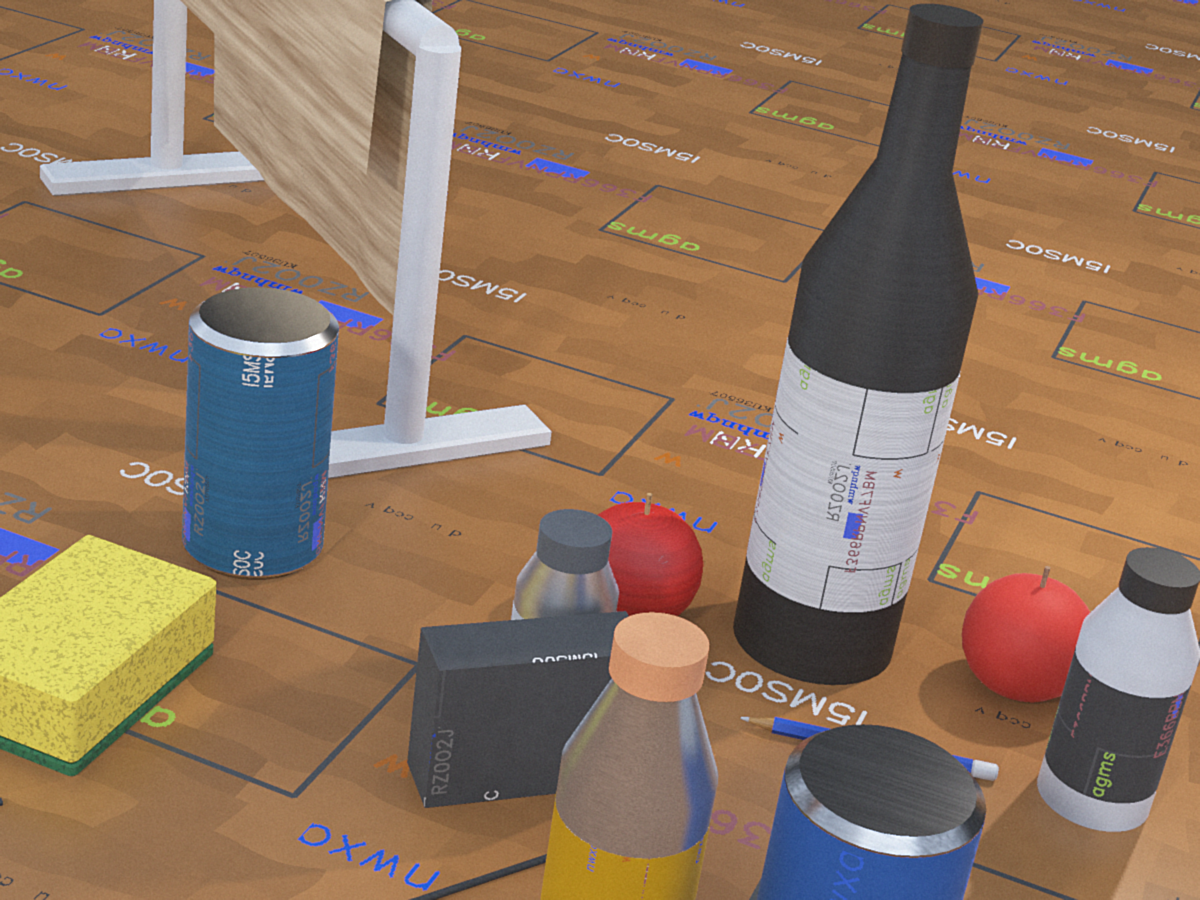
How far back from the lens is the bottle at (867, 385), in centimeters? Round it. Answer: 83 centimetres
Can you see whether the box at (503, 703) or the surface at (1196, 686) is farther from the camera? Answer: The surface at (1196, 686)
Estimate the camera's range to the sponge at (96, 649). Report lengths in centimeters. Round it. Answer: 79 centimetres
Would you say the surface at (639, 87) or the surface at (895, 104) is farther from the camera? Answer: The surface at (639, 87)
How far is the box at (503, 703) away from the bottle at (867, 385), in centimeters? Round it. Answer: 20 centimetres
